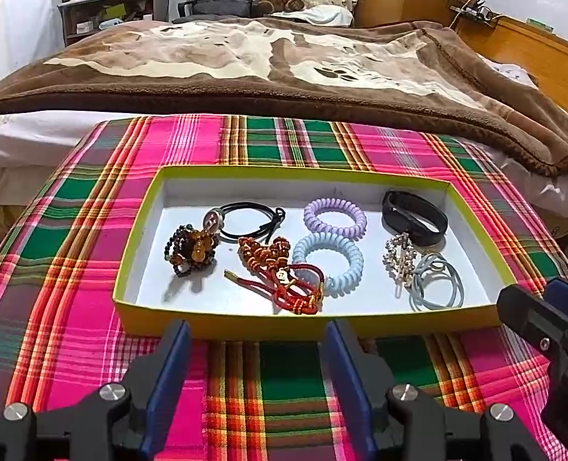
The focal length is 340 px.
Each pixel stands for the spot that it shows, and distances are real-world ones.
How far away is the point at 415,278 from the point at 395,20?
2.069m

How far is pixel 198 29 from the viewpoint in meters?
1.336

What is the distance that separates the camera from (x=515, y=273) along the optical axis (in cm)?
27.1

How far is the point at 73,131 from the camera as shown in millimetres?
484

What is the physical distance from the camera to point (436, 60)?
1311 millimetres

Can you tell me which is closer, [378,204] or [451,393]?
[451,393]

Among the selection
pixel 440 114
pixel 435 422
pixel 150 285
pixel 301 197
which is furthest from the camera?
pixel 440 114

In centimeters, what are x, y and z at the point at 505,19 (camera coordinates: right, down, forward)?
(122.9, -114.2, 129.7)

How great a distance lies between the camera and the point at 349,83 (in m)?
0.877

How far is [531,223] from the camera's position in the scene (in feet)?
1.114

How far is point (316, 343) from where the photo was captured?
0.676 feet

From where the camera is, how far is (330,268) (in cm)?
25.2

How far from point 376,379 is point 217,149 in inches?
13.23

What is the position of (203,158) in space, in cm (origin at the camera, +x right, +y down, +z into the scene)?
(-8.7, -7.8, 35.7)

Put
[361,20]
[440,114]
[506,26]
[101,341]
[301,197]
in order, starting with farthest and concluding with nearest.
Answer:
1. [361,20]
2. [506,26]
3. [440,114]
4. [301,197]
5. [101,341]

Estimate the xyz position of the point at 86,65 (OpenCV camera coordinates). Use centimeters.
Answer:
(-47.9, -41.8, 67.2)

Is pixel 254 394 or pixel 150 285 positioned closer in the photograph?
pixel 254 394

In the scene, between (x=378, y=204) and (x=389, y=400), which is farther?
(x=378, y=204)

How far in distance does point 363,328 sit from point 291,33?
1630mm

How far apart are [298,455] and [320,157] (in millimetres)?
311

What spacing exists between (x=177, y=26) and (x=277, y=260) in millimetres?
1680

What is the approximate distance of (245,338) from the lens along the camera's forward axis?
0.192 m

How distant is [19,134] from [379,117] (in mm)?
655
